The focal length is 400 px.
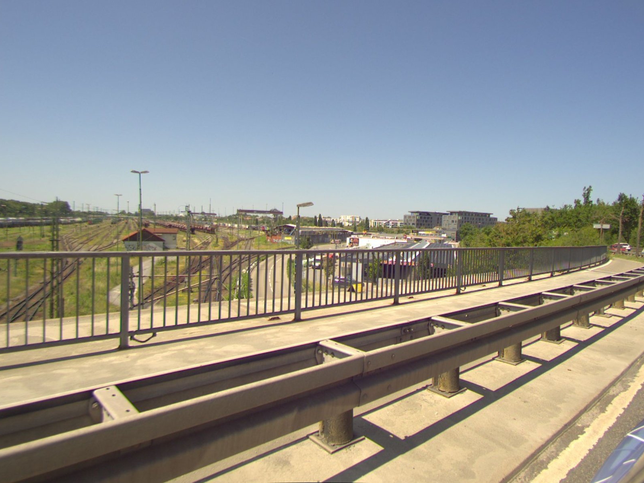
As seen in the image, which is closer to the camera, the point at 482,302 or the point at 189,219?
the point at 482,302

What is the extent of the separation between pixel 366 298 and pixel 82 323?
3700 centimetres

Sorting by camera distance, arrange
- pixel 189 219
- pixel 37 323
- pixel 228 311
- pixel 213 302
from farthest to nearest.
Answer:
1. pixel 189 219
2. pixel 213 302
3. pixel 228 311
4. pixel 37 323

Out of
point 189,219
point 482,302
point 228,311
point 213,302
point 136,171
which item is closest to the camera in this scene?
point 482,302

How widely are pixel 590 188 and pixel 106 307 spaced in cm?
6978

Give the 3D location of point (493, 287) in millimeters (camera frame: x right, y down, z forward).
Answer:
(4289, 1098, 10056)

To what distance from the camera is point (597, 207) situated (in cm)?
5258

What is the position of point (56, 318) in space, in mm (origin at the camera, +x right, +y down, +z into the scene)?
(-21272, 5936, 31948)

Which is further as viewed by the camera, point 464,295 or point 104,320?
point 104,320

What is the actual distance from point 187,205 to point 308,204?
3773cm

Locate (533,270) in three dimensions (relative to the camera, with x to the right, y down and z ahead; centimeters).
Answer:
(649, 86, 1231)

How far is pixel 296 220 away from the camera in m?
19.0

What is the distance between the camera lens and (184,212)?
52670mm

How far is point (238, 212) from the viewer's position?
4732 centimetres

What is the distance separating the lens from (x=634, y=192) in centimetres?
7179

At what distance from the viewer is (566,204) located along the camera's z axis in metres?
74.4

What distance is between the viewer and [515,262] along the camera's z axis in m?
11.2

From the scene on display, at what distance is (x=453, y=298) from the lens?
8139mm

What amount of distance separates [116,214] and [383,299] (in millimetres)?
62113

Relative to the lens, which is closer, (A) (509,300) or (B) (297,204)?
(A) (509,300)

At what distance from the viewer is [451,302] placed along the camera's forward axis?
7.61 m

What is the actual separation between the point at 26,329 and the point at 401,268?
126ft

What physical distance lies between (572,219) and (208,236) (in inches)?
2180
